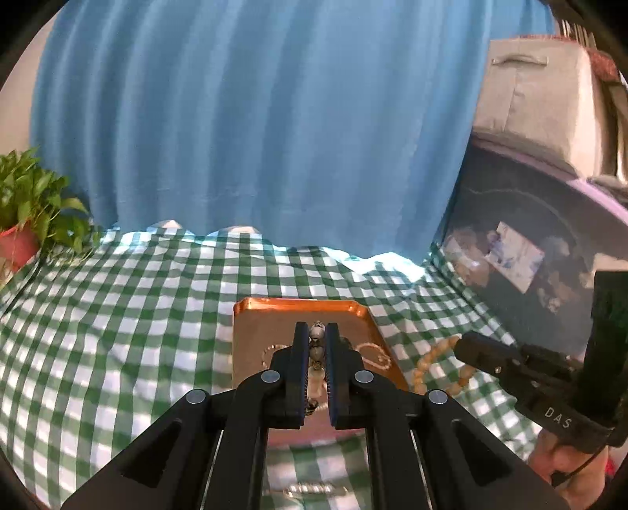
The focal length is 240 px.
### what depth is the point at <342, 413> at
Maybe 65 mm.

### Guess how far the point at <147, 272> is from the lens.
About 418 mm from the camera.

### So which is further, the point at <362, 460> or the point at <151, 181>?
The point at <151, 181> is the farther one.

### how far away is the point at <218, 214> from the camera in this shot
It's roughly 550 mm from the lens.

